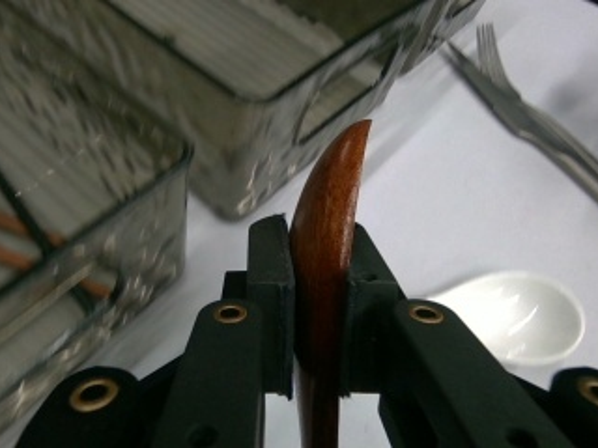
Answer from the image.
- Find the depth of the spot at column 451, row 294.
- 7.6 inches from the camera.
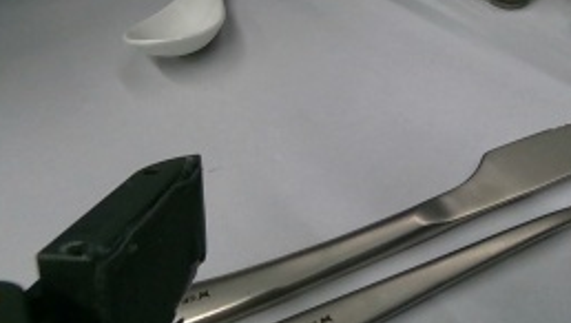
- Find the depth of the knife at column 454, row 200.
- 5.9 inches from the camera.
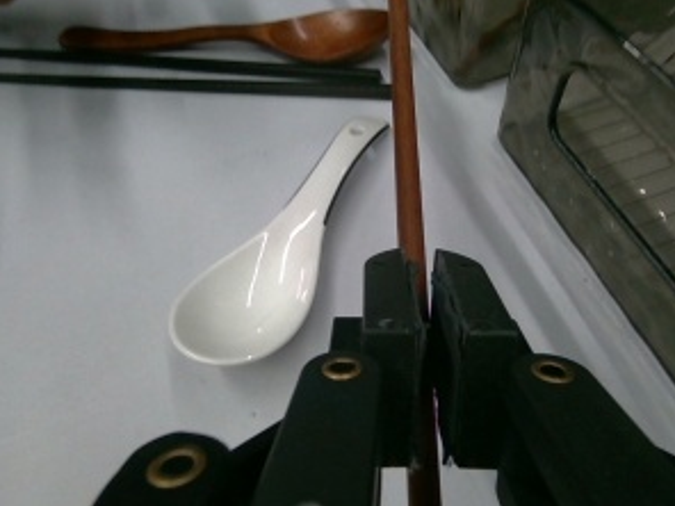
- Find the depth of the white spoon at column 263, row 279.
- 7.1 inches from the camera.
